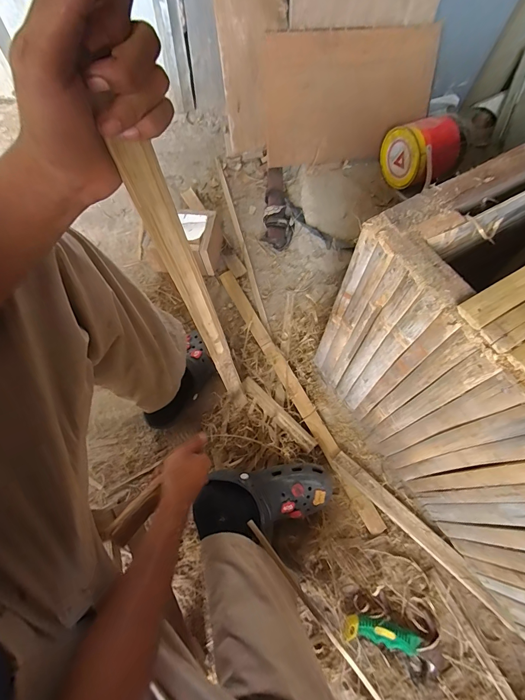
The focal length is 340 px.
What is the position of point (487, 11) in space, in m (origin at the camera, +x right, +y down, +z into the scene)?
(0.596, -0.895, 0.897)

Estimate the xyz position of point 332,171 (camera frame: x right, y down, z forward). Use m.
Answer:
(0.206, -0.523, 0.991)

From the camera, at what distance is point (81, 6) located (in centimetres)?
15.7

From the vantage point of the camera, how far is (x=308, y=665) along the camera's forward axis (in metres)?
0.435

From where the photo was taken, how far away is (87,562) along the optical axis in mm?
373

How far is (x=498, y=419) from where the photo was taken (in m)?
0.363

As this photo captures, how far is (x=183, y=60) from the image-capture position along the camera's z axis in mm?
1007

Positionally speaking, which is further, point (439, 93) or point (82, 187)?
point (439, 93)

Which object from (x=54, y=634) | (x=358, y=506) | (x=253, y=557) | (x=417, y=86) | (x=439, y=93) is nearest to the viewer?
(x=54, y=634)

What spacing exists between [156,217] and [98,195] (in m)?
0.053

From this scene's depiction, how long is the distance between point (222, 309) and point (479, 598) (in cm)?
77.4

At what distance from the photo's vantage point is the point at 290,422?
28.26 inches

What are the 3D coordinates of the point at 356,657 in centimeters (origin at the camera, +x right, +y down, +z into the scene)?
(15.8, 52.0, 57.3)

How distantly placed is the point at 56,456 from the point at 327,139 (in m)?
1.060

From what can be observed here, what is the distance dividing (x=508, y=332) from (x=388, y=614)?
1.755ft

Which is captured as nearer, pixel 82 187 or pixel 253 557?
pixel 82 187

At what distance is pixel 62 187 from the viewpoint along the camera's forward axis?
0.715ft

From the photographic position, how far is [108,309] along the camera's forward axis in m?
0.411

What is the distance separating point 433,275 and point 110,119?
33.0 centimetres

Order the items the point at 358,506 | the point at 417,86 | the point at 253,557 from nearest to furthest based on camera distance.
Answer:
the point at 253,557 < the point at 358,506 < the point at 417,86

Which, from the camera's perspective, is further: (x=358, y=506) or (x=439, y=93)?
(x=439, y=93)

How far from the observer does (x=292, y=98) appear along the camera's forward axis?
3.119 feet

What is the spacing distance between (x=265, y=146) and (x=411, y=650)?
1245mm
